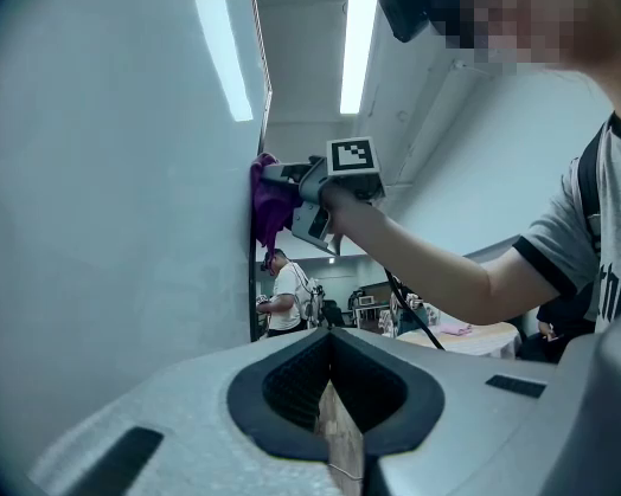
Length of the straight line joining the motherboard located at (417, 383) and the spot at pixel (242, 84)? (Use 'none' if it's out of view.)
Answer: none
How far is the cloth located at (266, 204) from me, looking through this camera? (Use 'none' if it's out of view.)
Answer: 0.268 m
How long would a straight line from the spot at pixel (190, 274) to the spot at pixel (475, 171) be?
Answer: 2.584 m
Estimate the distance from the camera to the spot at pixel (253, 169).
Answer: 0.278 m
